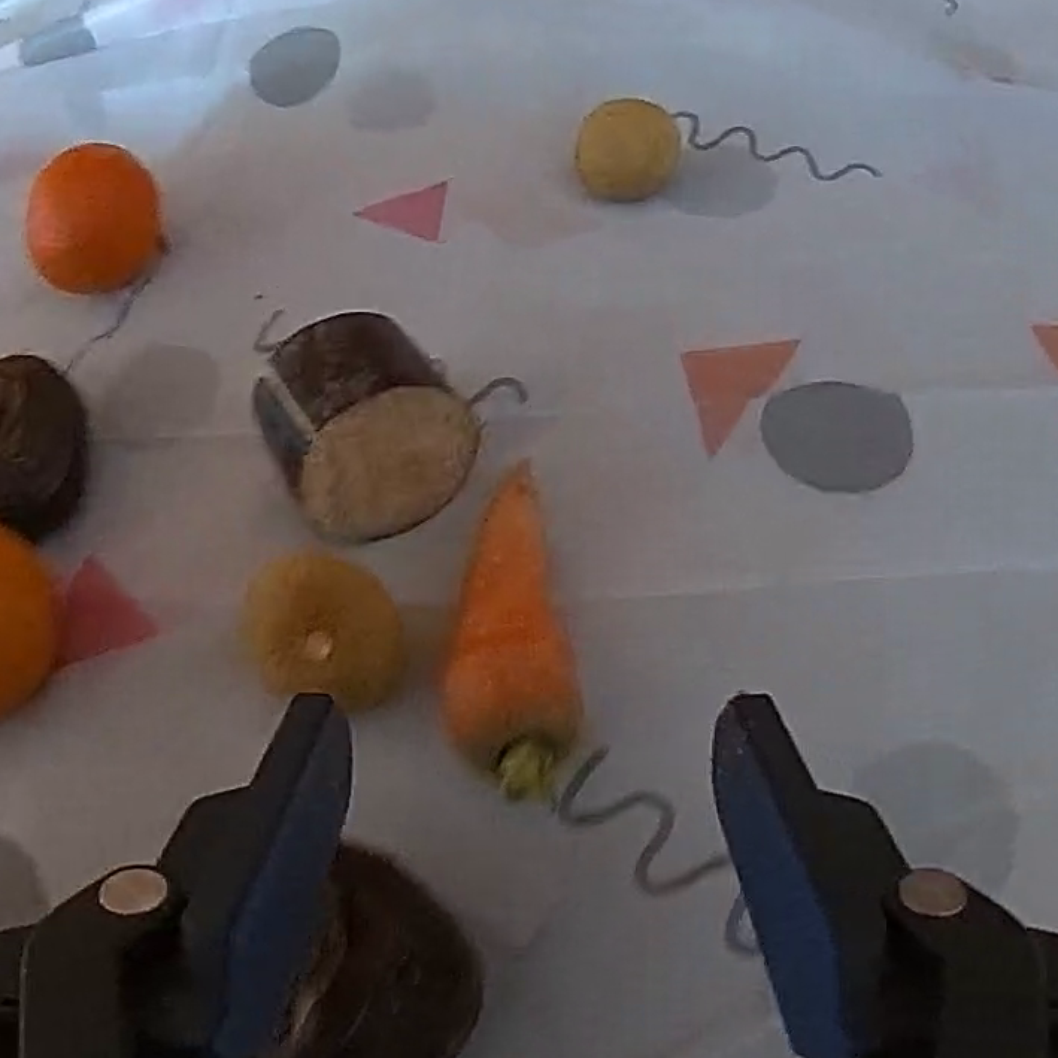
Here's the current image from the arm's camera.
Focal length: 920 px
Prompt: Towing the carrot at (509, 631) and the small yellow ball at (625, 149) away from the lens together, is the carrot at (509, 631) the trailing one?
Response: Yes

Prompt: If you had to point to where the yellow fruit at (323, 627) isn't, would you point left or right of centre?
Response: Right

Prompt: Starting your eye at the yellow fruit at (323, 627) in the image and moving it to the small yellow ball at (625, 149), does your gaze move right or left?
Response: Right

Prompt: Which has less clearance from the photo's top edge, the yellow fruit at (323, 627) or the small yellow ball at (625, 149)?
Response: The small yellow ball

